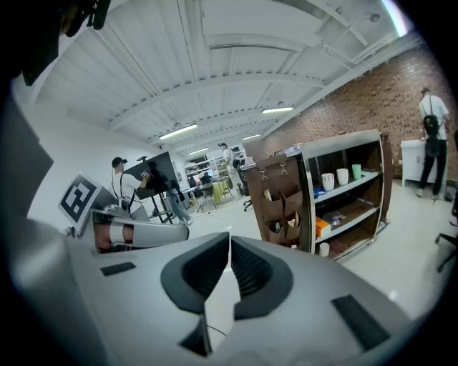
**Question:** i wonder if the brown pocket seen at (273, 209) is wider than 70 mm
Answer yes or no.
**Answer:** yes

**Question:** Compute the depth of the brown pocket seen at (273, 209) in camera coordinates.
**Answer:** ~512 mm

